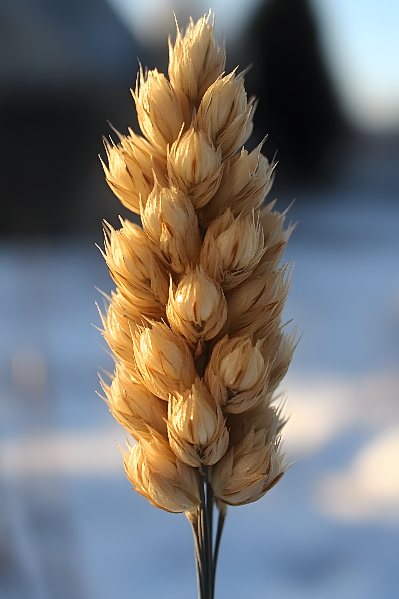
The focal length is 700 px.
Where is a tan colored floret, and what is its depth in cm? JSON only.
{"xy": [198, 286], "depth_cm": 11.3}
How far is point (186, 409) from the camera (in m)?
0.114
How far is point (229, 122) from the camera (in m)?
0.118
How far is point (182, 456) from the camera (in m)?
0.117
